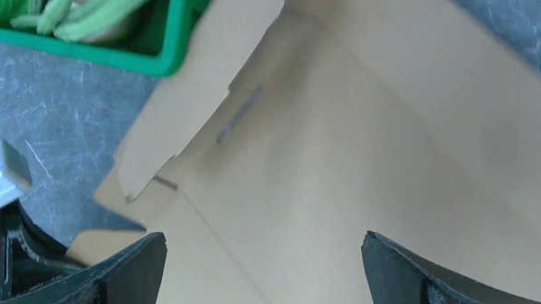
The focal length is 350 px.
- How far must I translate sideways so my jaws align with the paper box at <375, 113>?
- Right: 8cm.
- What's the range from the camera to the paper box at <375, 113>?
- About 24cm.
